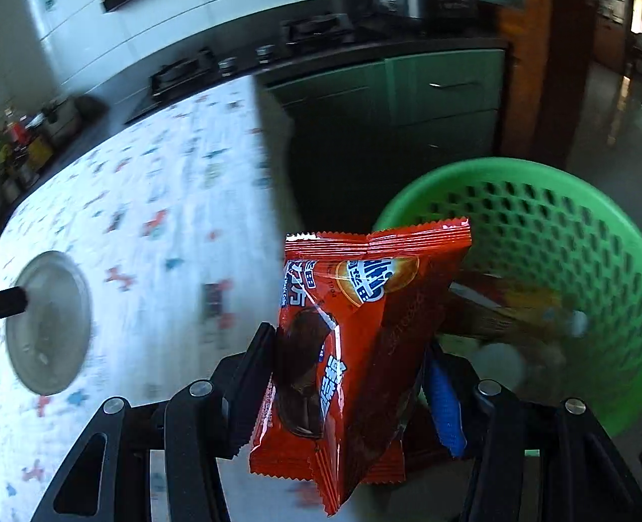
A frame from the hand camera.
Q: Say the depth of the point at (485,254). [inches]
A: 13.6 in
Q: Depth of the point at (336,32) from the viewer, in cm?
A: 75.1 cm
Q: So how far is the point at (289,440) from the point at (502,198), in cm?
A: 30.5 cm
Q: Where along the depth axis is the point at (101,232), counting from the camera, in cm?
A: 30.9 cm
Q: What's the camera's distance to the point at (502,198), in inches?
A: 11.1 in
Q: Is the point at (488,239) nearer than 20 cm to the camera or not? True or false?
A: false
